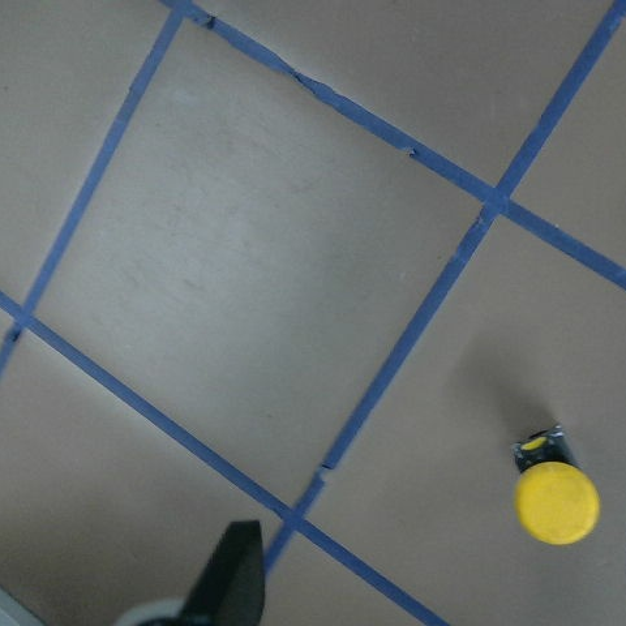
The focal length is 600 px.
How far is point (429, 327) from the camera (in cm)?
36.4
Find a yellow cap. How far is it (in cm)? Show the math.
Location: (556, 498)
Endpoints: (515, 503), (599, 503)
Span in the image = 599 − 515 = 84 px
Real span ≈ 3.8 cm
Distance from the camera = focal length × real span ÷ span in the image = 600 × 3.8 ÷ 84 = 27.1 cm
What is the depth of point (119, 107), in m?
0.401
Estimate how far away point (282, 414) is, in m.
0.391
